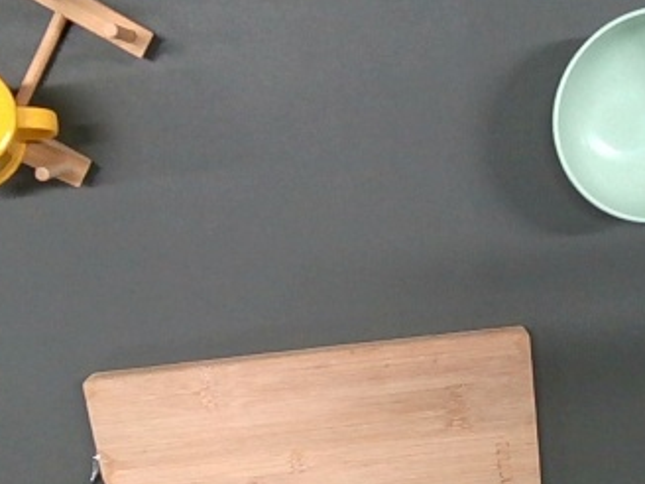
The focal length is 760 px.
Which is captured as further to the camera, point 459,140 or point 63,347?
point 63,347

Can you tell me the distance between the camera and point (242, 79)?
532 millimetres

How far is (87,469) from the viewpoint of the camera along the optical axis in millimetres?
594

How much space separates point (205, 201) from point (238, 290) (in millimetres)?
69

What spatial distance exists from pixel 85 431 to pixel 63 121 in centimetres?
23.5

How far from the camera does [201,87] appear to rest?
1.754ft

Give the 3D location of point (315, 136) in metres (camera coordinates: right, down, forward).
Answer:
(-0.005, -0.073, 0.537)

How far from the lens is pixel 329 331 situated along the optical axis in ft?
1.845

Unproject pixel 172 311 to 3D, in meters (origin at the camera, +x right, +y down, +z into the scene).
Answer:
(-0.111, 0.052, 0.566)

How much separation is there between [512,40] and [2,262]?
1.302ft

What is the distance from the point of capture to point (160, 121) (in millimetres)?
540

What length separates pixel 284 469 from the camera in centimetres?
57.2

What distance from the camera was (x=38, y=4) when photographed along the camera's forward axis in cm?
52.8

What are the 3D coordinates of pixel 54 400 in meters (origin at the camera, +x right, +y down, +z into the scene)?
(-0.204, 0.121, 0.585)

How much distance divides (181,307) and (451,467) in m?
0.233

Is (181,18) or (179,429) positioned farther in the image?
(179,429)

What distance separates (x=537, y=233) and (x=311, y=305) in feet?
0.563

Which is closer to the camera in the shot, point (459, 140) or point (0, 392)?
point (459, 140)

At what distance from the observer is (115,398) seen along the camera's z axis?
0.568 meters

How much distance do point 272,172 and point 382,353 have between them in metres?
0.152

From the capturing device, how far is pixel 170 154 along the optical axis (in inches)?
21.44
